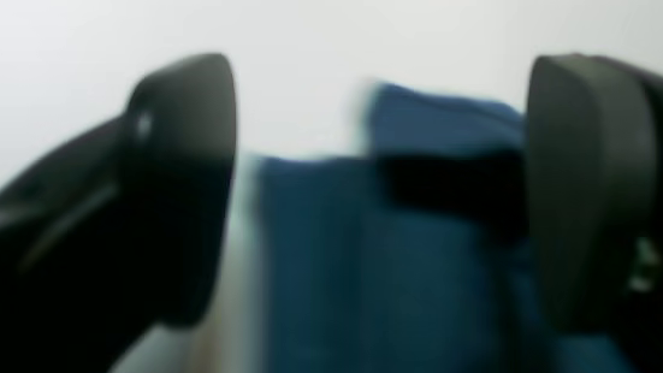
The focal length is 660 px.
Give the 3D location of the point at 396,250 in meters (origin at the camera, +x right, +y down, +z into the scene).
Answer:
(0.017, 0.016, 0.168)

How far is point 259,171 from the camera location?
0.163m

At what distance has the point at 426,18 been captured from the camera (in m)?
0.189

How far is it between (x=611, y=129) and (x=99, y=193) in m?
0.062

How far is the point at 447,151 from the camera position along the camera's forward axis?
0.174m

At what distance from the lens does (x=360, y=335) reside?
0.530 ft

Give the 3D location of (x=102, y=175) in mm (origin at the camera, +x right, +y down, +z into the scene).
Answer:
(-27, -2, 81)

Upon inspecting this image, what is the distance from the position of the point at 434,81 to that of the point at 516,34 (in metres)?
0.036

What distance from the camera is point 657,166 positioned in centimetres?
7.8

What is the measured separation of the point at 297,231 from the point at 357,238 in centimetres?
1.6

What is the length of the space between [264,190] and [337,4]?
0.190ft

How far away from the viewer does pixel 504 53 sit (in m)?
0.196

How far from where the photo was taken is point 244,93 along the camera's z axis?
166 millimetres

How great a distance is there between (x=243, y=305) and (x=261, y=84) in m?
0.055

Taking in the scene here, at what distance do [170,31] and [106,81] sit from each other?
2.0 cm

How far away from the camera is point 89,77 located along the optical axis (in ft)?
0.507

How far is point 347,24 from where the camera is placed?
0.180 metres

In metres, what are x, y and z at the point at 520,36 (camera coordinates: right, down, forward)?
(0.060, -0.047, 0.200)
